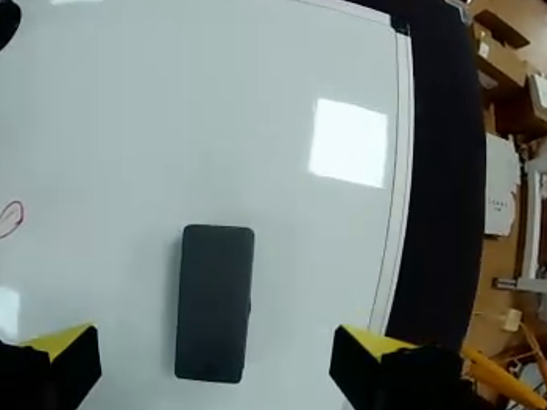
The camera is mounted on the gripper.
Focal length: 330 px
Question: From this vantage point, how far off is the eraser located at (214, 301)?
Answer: Roughly 21.0 cm.

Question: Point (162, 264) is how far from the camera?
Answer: Roughly 24.1 cm.

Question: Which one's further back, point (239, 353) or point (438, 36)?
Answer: Point (438, 36).

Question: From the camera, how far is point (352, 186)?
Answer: Roughly 26.9 cm.

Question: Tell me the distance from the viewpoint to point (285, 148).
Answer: Roughly 26.4 cm.

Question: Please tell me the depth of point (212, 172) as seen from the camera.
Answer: Roughly 25.4 cm.

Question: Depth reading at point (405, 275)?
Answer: Roughly 27.0 cm.

